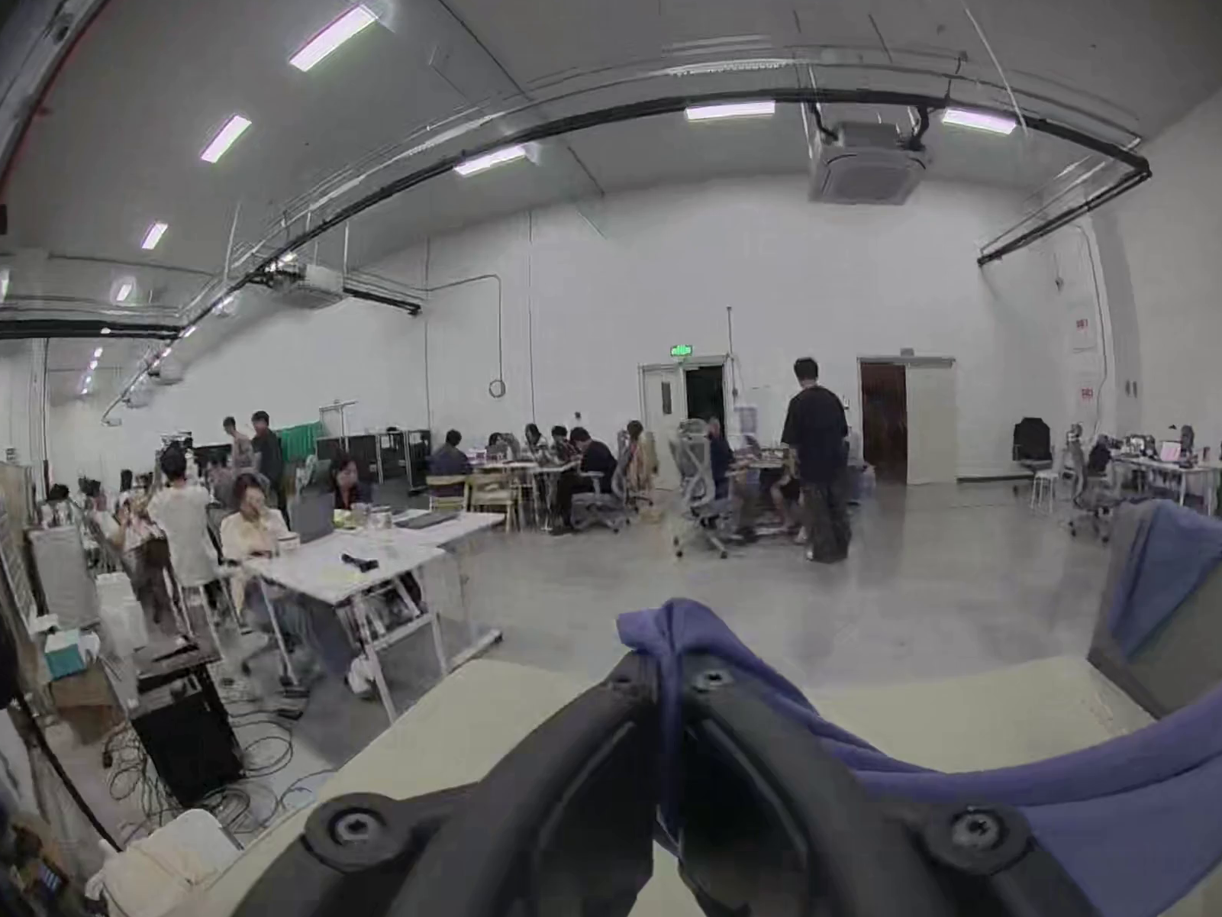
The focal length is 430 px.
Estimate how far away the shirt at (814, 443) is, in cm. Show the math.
Actual span ≈ 77.1 cm
Opposite edges: (812, 483), (817, 385)
Span in the image = sqrt((817 - 812)^2 + (483 - 385)^2) = 98 px
Depth = focal length * actual span / span in the image = 430 * 77.1 / 98 = 338.3 cm
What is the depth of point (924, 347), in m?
6.056
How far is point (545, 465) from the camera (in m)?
4.937
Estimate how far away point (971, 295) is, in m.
5.730
